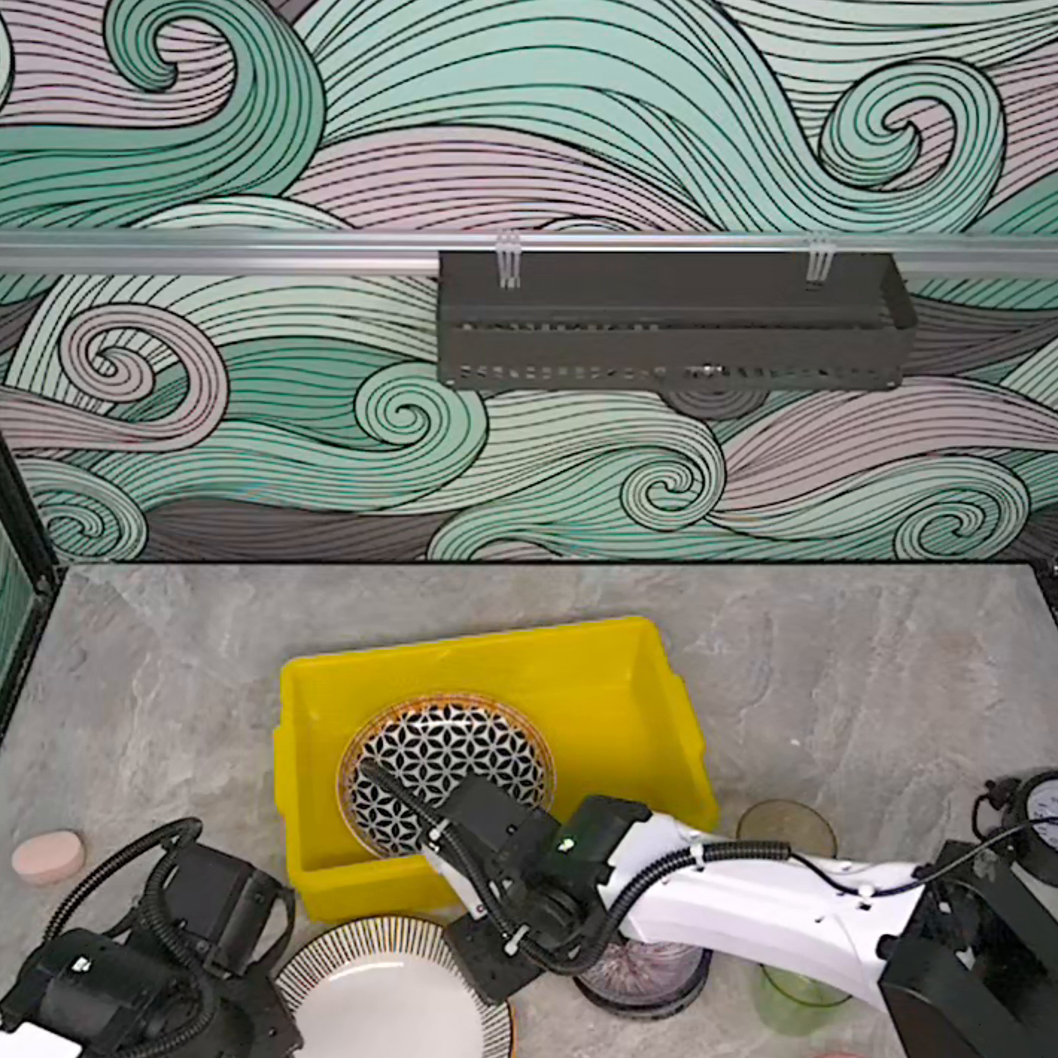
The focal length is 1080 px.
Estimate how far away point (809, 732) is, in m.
1.090
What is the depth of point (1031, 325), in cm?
104.5
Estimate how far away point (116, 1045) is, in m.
0.513
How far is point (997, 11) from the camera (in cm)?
83.6
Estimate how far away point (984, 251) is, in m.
0.974
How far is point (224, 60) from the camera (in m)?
0.863
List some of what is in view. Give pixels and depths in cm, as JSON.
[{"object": "pink soap bar", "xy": [33, 862], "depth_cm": 97.9}]
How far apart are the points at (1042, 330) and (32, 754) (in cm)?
107.3
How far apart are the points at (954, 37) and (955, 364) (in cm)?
31.2
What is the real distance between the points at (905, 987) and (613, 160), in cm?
72.1
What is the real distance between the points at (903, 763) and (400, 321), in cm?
65.3
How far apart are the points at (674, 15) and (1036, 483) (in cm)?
65.3
